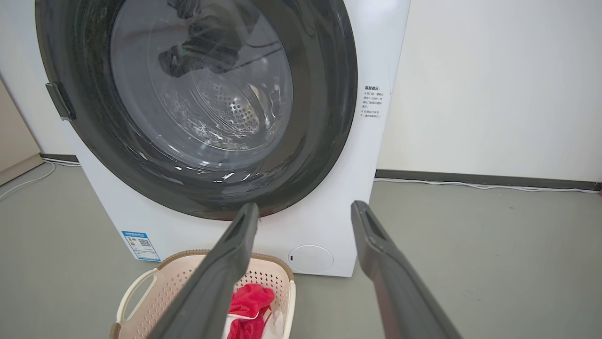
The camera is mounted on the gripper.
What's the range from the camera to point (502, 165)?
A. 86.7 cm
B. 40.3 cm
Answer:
A. 86.7 cm
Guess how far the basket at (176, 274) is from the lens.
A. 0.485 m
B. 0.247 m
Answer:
A. 0.485 m
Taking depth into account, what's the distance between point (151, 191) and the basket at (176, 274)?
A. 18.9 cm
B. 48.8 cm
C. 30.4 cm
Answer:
A. 18.9 cm
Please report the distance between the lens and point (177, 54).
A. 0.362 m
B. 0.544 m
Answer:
A. 0.362 m
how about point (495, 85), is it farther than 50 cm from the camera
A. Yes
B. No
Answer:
A. Yes
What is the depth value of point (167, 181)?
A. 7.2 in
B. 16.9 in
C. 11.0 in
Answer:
B. 16.9 in
